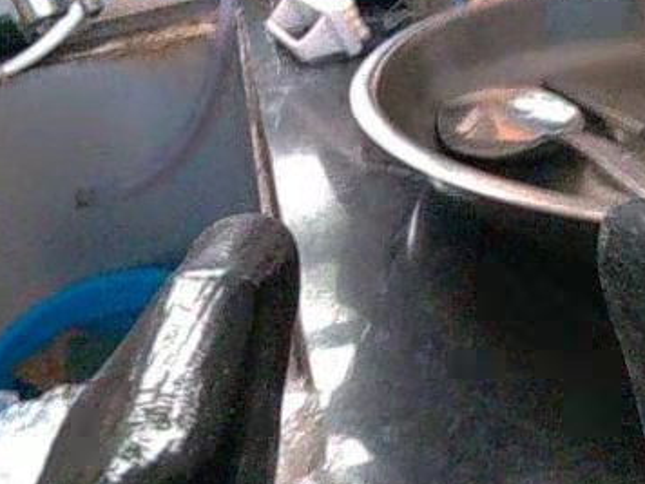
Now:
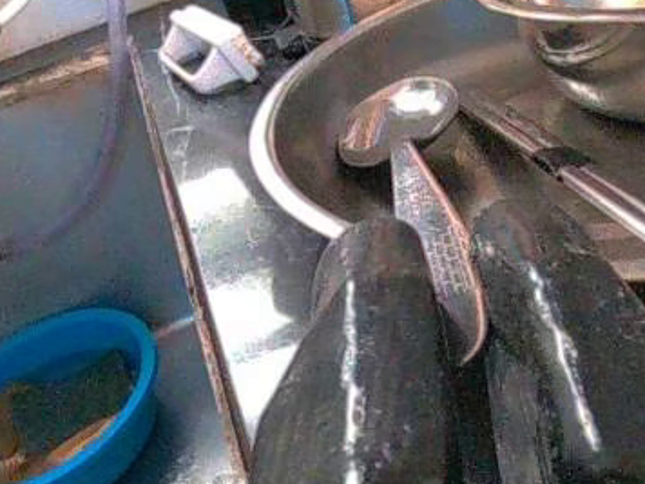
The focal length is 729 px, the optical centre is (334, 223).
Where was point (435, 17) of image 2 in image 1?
[556, 7]
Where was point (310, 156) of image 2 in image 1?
[412, 114]
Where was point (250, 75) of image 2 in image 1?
[355, 48]
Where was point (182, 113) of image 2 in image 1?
[281, 76]
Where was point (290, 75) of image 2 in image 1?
[401, 35]
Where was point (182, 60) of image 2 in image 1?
[288, 29]
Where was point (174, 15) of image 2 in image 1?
out of view
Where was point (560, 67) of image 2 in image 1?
out of view
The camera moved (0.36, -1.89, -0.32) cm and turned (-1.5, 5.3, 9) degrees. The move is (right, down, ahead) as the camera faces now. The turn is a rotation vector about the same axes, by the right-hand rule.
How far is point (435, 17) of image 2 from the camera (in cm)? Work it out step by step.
Match in image 1: (556, 7)
Lens distortion: small
Without the rotation = (556, 7) rotated by (1.5, -5.3, -9) degrees = (449, -36)
Disparity in y = -36 - 17 = -53 px
Pixels from centre = -36 - 223 = -259 px
Depth = (focal length * move down - pixels from centre * move ahead) / disparity = (729 * (-1.89) - (-259) * (-0.32)) / (-53) = (-1377.81 - 82.88) / (-53) = -1460.69 / (-53) = 27.6 cm
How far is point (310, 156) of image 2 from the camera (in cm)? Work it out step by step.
Match in image 1: (412, 114)
Lens distortion: small
Without the rotation = (412, 114) rotated by (1.5, -5.3, -9) degrees = (325, 89)
Disparity in y = 89 - 156 = -67 px
Pixels from centre = 89 - 223 = -134 px
Depth = (focal length * move down - pixels from centre * move ahead) / disparity = (729 * (-1.89) - (-134) * (-0.32)) / (-67) = (-1377.81 - 42.88) / (-67) = -1420.69 / (-67) = 21.2 cm
